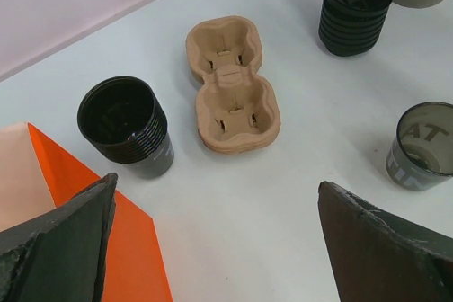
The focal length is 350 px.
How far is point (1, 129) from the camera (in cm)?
23.0
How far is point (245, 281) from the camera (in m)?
0.418
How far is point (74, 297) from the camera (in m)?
0.109
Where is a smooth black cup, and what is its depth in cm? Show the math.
Location: (122, 120)
Opposite edges: (101, 83), (151, 177)
Size in pixels = √((151 − 101)² + (177 − 83)²) = 106 px
True size ≈ 13.9 cm
Distance = focal length × true size ÷ size in pixels = 350 × 13.9 ÷ 106 = 45.9 cm
